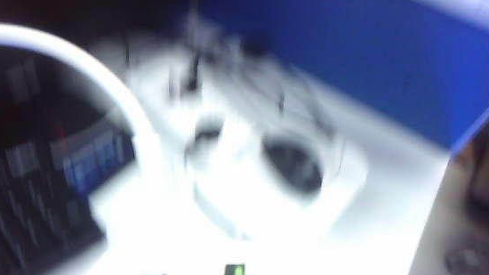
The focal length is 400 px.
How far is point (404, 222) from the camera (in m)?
0.608
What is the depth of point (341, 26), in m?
0.691
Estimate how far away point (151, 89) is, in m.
0.578
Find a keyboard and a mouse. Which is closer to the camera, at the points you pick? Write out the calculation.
Keyboard: at (17, 218), depth ≈ 40.5 cm
Mouse: at (292, 160), depth ≈ 53.8 cm
Compare the depths: 40.5 < 53.8
Closer: keyboard
